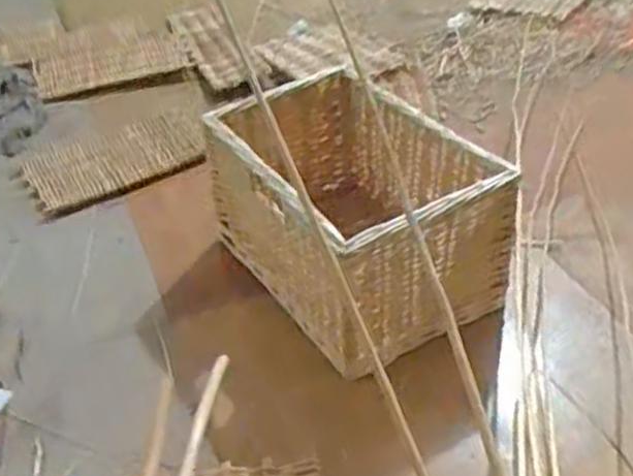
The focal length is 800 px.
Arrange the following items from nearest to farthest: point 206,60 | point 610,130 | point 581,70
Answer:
point 610,130 → point 581,70 → point 206,60

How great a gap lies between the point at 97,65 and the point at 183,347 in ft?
3.265

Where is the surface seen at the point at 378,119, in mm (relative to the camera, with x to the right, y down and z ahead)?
(94, -180, 1217)

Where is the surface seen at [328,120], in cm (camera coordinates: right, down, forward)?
(2.0, -19.3, 131.3)

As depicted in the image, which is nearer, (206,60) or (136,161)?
(136,161)

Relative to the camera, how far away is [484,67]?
164.4 centimetres

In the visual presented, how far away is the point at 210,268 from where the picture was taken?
1259 mm

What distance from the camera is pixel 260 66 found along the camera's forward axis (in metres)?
1.703

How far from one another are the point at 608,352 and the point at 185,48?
118.0 centimetres

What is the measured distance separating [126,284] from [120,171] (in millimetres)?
339

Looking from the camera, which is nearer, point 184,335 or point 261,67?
point 184,335

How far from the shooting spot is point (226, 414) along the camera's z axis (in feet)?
3.596

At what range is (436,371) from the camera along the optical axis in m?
1.090

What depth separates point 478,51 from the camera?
1672 millimetres

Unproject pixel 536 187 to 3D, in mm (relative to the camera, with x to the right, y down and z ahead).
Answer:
(357, -82, 1316)

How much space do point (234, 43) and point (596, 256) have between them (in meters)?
0.917

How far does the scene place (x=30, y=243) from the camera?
1305 mm

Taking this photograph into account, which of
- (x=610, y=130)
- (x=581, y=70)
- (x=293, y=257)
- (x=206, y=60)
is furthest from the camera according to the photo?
(x=206, y=60)

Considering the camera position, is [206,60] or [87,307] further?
[206,60]

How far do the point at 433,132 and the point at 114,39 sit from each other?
3.468 ft

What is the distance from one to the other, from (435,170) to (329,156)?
244mm

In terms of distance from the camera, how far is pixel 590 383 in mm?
1034

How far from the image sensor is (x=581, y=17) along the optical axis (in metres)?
1.748
